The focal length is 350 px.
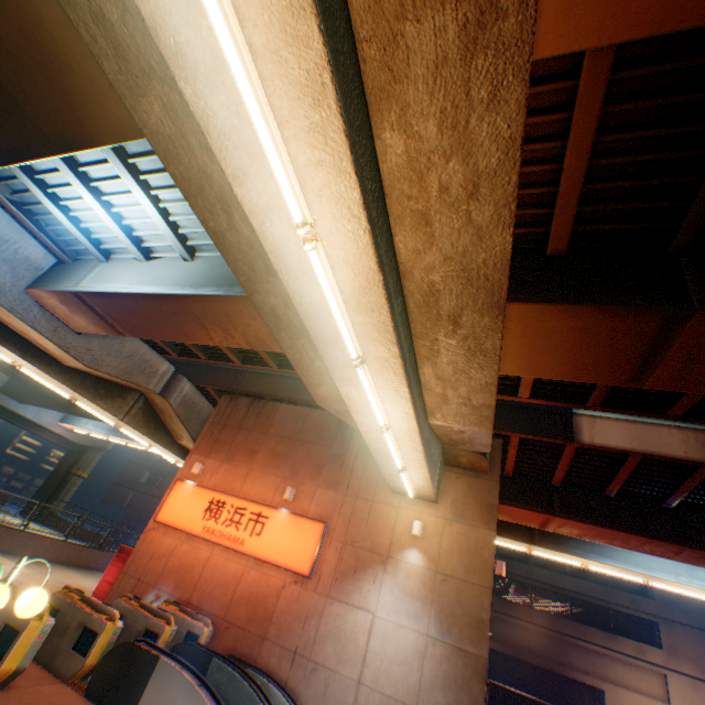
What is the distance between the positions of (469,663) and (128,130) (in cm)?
1347

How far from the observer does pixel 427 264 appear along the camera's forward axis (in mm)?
4738

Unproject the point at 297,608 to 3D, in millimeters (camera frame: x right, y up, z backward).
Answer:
(-1640, -7703, -10602)

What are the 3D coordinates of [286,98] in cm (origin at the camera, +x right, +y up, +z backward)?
(-56, 217, -301)

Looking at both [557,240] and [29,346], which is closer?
[557,240]

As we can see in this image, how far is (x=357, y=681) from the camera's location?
9258 millimetres

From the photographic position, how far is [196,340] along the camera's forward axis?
1055 centimetres

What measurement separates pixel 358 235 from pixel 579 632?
36.2m

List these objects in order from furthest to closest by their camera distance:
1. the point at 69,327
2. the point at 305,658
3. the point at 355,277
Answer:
1. the point at 69,327
2. the point at 305,658
3. the point at 355,277

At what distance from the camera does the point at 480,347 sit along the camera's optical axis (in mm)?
5742

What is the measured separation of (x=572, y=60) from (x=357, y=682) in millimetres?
13547

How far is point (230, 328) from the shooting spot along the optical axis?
9.38m

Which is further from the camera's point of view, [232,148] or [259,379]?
[259,379]

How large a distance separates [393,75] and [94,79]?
4.58m

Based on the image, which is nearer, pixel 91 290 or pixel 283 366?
pixel 91 290

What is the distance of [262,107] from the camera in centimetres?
311

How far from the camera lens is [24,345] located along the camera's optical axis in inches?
490

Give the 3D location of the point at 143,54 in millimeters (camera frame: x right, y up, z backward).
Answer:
(-2177, 3107, -3676)

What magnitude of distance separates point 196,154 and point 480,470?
1145 cm

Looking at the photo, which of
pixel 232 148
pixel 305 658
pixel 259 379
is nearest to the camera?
pixel 232 148

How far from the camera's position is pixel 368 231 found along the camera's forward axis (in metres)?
3.85

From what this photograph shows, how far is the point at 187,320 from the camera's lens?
9.69 meters

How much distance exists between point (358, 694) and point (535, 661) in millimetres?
26058
